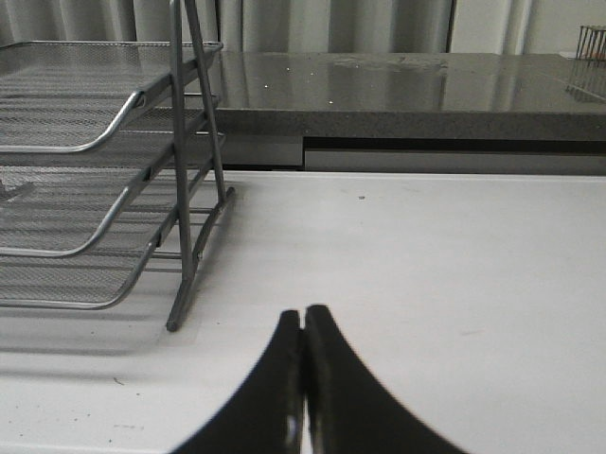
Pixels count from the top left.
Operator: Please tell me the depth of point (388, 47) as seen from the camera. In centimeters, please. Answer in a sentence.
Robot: The z-distance from the camera to point (388, 47) is 113.9 cm.
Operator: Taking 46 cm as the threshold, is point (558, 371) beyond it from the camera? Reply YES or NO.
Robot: NO.
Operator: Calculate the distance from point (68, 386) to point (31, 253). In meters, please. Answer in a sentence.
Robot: The distance of point (68, 386) from point (31, 253) is about 0.101 m.
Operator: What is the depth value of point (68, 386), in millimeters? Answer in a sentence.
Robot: The z-distance from the camera to point (68, 386) is 335 mm.
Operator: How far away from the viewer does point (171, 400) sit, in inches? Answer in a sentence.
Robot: From the lens, point (171, 400) is about 12.8 in away.
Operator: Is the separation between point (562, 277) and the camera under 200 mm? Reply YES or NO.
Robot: NO.
